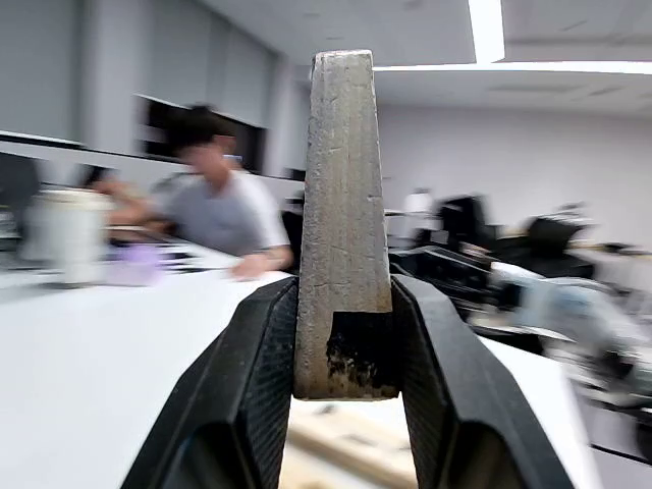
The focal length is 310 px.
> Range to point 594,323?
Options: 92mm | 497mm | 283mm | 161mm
283mm
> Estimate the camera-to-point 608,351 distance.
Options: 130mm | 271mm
271mm
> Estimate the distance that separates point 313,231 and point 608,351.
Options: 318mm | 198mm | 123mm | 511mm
318mm
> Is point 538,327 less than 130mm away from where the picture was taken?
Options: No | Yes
No
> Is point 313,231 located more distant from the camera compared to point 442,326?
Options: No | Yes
Yes
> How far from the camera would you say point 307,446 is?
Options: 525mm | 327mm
327mm
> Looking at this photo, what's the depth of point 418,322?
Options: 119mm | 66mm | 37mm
66mm
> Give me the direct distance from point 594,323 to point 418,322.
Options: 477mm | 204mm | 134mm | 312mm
312mm
